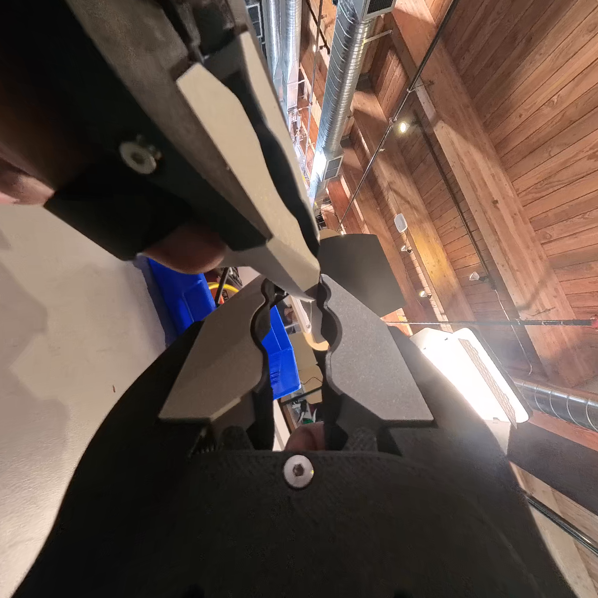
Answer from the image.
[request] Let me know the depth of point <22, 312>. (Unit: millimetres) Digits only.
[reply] 121
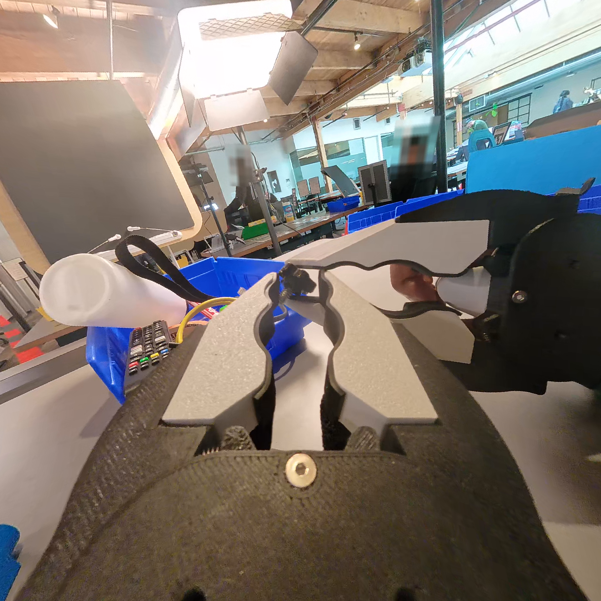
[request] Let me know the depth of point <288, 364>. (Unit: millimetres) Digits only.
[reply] 295
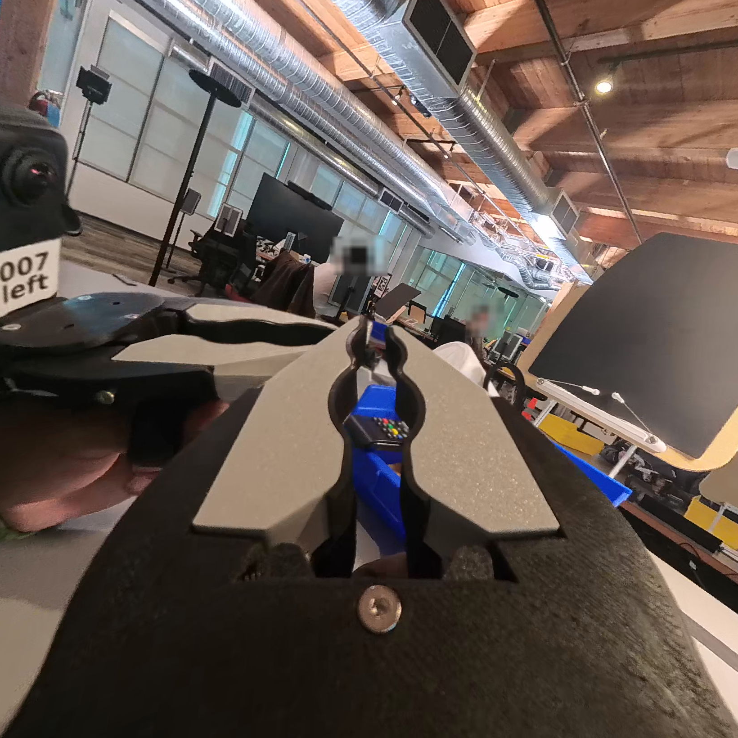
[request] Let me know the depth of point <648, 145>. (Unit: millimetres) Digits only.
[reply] 2980
